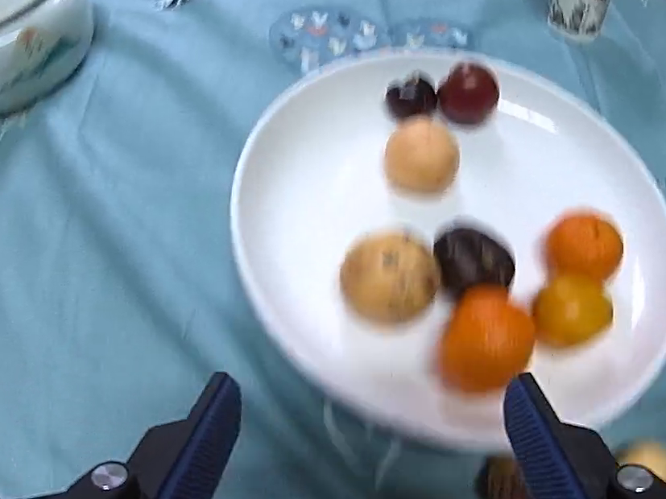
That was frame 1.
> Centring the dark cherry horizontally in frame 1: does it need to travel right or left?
Left.
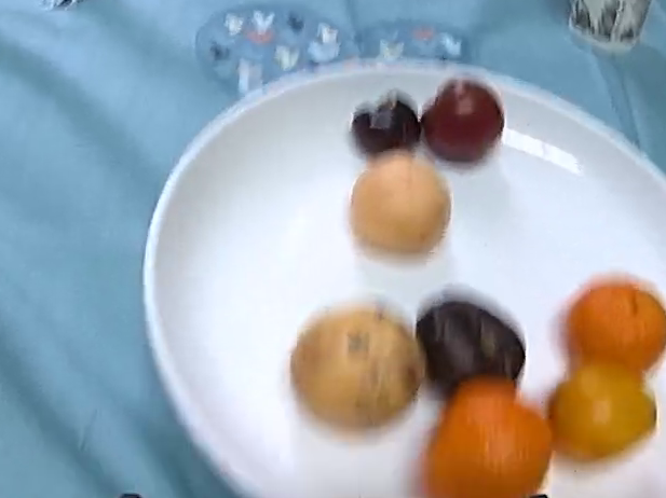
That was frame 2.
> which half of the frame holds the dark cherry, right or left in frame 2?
Right.
